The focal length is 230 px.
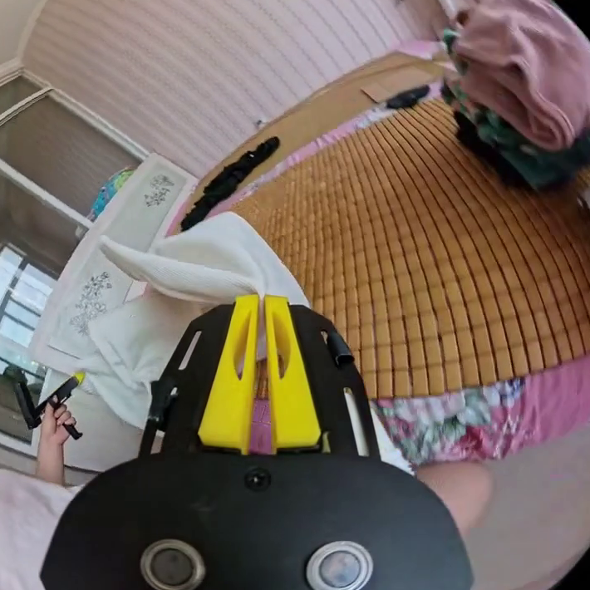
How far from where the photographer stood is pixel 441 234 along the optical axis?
326 mm

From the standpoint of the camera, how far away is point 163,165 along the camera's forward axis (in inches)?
57.58

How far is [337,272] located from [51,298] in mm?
1340

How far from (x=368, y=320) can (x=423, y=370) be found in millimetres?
108

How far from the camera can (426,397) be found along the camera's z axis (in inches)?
9.56

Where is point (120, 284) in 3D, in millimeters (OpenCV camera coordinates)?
(-980, -62, 1079)

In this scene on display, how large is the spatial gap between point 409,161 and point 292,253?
339 millimetres

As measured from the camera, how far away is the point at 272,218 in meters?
0.652

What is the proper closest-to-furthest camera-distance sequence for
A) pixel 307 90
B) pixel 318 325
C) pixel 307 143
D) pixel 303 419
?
pixel 303 419, pixel 318 325, pixel 307 143, pixel 307 90

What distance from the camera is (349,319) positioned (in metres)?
0.356

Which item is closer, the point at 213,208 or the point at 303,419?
the point at 303,419

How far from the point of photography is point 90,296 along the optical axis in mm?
926

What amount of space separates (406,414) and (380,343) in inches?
3.95

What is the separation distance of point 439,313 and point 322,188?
0.440m

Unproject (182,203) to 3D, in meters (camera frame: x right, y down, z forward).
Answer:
(-0.820, -0.692, 1.518)

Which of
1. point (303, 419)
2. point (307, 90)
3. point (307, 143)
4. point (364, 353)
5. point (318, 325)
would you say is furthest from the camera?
point (307, 90)

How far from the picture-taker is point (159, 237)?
1333mm

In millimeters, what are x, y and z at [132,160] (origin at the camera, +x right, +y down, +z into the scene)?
(-1285, -1118, 1410)

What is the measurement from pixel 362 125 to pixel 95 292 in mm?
1432

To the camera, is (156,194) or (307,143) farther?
(156,194)

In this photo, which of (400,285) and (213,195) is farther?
(213,195)

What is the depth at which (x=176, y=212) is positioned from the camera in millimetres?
1470

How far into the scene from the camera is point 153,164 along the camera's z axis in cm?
140.1
